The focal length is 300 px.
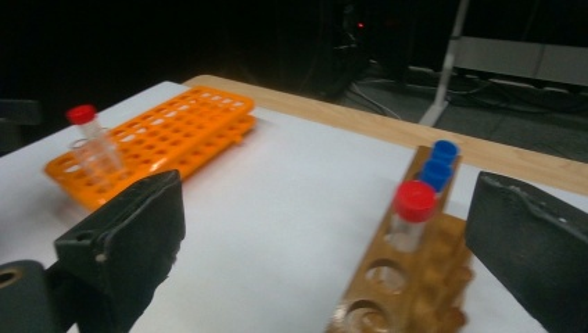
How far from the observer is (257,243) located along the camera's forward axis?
29.7 centimetres

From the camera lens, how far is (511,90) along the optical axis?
1.737 metres

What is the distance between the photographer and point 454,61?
1.487m

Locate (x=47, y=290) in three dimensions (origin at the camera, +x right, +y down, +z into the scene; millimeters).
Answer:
(-42, 21, 51)

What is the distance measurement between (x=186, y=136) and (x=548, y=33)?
1.834m

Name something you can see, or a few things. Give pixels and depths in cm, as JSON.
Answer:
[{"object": "red-capped tube", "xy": [413, 208], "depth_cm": 14.9}]

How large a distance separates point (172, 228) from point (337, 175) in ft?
0.984

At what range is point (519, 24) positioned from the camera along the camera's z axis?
1.478m

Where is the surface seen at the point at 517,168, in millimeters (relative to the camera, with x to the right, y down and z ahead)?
(286, 3, 381)

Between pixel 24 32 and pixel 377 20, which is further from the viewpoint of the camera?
pixel 377 20

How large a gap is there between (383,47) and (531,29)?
716 mm

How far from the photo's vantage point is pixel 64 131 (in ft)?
1.629

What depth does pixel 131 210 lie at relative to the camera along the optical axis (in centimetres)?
6.5

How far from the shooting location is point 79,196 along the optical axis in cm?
30.1

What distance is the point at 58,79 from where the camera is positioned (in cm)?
91.1

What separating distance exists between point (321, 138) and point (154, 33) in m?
1.101

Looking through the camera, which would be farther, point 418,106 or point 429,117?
point 418,106

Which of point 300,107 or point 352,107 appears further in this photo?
point 352,107
